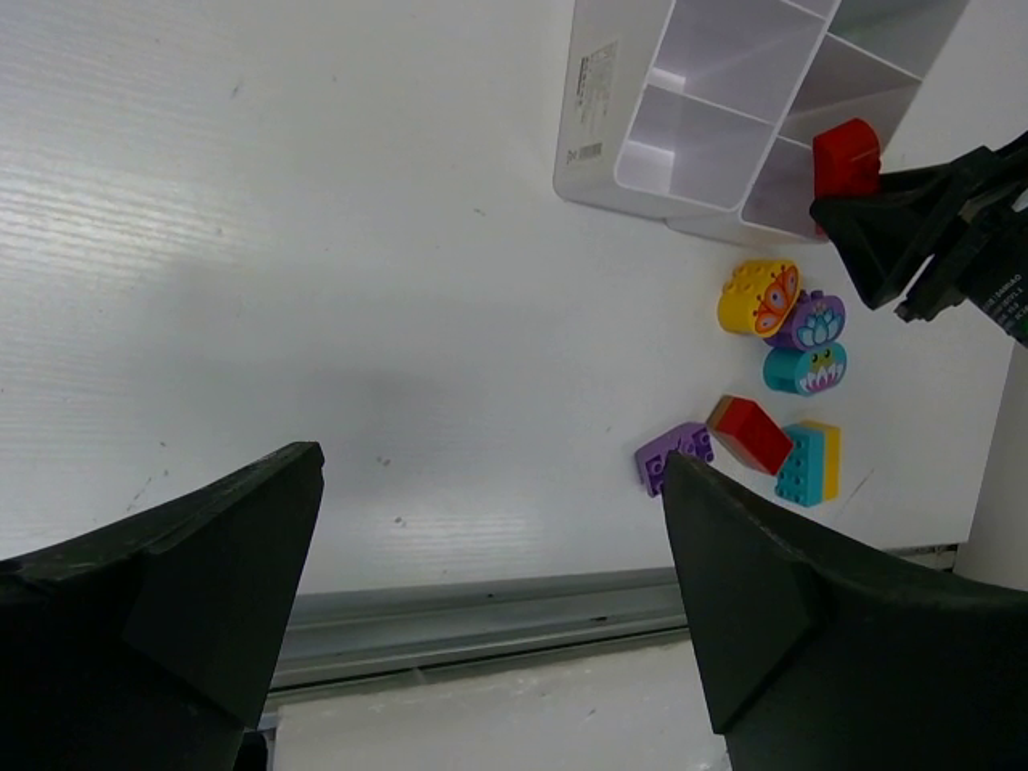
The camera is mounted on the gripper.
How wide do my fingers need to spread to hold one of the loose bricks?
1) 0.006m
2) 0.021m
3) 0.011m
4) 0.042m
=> 4
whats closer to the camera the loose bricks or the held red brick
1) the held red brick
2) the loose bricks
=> 1
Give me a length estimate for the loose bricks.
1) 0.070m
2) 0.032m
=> 1
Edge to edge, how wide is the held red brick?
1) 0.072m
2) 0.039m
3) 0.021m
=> 2
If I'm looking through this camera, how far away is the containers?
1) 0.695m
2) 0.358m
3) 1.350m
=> 2
